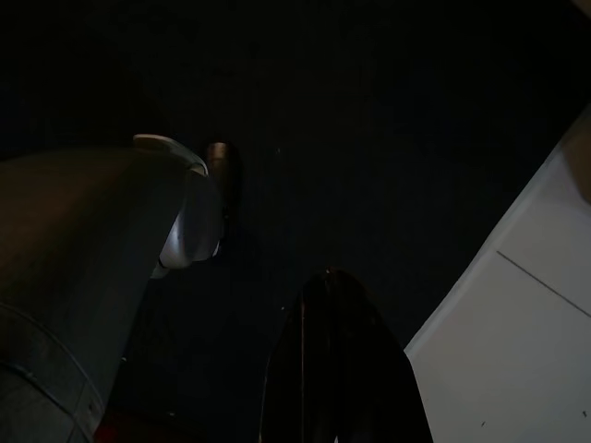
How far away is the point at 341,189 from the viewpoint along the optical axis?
2.057 feet

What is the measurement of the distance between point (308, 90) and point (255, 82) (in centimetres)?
8.5

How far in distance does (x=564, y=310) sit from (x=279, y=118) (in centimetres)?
65.0

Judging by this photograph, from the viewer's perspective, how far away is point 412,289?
2.173 feet

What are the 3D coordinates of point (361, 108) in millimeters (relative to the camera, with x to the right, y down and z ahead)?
(111, -171, 606)

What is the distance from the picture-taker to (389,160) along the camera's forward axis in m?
0.63

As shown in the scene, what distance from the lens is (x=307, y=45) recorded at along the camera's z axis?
0.58 m

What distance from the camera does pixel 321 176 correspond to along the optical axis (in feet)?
2.03

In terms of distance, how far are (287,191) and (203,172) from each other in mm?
313

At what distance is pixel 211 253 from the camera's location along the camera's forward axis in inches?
14.46

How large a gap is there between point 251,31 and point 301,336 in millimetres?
582

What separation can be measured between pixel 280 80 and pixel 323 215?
0.747ft

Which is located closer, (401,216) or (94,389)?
(94,389)

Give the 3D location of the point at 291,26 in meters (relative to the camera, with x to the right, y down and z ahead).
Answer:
(-0.003, -0.289, 0.573)

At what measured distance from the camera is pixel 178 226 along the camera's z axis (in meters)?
0.26

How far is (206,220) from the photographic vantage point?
0.31 m

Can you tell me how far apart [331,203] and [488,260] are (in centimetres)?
30.9

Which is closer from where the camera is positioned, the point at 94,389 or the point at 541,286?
the point at 94,389

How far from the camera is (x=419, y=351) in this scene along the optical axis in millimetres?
685

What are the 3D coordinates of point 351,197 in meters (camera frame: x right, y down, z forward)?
(0.098, -0.027, 0.631)

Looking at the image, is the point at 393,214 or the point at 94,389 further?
the point at 393,214
